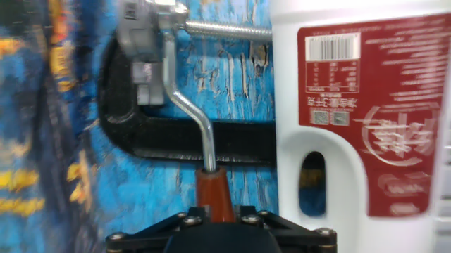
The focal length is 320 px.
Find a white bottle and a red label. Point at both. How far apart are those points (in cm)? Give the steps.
White bottle: at (361, 49), depth ≈ 19.5 cm
Red label: at (373, 63), depth ≈ 19.6 cm
Gap in the image plane ≈ 1.2 cm
Depth gap = 19.6 - 19.5 = 0.1 cm
Straight-line distance = √(gap in the image plane² + depth gap²) = √(1.2² + 0.1²) = 1.2 cm
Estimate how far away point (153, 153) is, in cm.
31.0
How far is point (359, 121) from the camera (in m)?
0.210
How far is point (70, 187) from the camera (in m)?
0.321
